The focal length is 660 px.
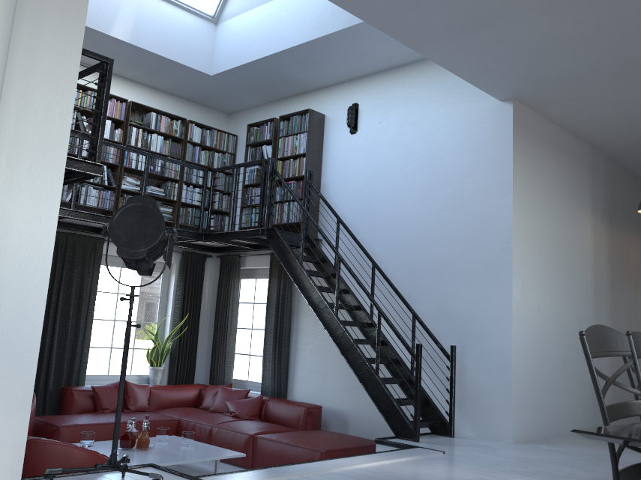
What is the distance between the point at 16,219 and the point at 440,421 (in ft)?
14.9

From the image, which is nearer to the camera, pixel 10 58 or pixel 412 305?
pixel 10 58

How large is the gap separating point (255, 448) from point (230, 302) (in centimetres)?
254

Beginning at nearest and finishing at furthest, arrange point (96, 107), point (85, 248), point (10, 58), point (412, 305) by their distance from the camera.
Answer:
point (10, 58)
point (96, 107)
point (412, 305)
point (85, 248)

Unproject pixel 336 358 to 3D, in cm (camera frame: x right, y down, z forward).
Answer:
(19, 136, 775)

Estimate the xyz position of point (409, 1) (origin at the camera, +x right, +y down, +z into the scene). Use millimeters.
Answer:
(658, -1761, 4793)

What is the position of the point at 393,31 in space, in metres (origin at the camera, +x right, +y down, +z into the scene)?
(0.60, -1.70, 5.29)

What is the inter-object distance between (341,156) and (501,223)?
2379 mm

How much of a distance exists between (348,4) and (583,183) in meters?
4.25

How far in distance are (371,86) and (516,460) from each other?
15.0ft

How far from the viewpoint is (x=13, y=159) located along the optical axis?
299 centimetres

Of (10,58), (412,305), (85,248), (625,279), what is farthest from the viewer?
(625,279)

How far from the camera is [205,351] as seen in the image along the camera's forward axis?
369 inches

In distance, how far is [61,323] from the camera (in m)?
7.81

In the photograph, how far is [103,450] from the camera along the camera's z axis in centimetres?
614

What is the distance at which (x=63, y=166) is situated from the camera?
316cm

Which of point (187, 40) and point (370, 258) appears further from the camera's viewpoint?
point (187, 40)

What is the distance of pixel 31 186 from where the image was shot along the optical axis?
10.0 ft

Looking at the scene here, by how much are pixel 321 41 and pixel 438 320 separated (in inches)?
128

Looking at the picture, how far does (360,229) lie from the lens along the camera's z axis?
306 inches

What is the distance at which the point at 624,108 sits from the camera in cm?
672

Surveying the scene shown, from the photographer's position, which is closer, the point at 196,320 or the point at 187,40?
the point at 187,40

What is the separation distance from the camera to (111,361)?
849cm
